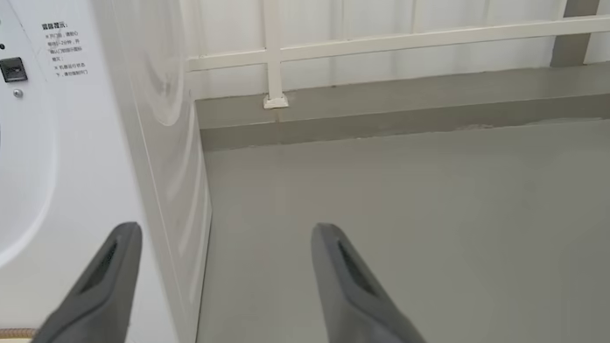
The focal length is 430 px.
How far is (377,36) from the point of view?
136.3cm

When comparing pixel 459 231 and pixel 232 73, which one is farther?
pixel 232 73

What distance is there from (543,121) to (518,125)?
0.240ft

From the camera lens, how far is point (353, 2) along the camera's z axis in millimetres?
1335

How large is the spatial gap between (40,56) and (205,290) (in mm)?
517

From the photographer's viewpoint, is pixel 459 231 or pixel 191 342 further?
pixel 459 231

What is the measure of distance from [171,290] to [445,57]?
1272 millimetres

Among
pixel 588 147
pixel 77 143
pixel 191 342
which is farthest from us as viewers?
pixel 588 147

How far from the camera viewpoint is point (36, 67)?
36.0 cm

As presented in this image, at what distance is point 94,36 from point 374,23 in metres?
1.139

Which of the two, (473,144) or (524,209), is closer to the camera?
(524,209)

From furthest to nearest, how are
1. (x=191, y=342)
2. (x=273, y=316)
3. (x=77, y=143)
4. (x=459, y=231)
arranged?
(x=459, y=231) → (x=273, y=316) → (x=191, y=342) → (x=77, y=143)

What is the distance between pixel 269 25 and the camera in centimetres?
125.9

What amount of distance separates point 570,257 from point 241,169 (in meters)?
0.714

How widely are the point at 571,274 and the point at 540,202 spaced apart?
218 millimetres

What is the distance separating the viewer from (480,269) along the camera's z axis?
2.644ft

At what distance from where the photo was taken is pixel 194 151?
759mm

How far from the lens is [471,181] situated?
106.6 centimetres

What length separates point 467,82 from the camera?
1.455 meters

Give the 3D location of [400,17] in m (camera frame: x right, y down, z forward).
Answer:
(0.265, -0.449, 1.371)

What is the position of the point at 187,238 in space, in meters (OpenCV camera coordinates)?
(-0.183, 0.104, 0.644)

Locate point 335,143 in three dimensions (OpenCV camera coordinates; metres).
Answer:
(0.077, -0.079, 1.269)

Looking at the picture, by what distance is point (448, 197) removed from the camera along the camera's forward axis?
3.308 ft
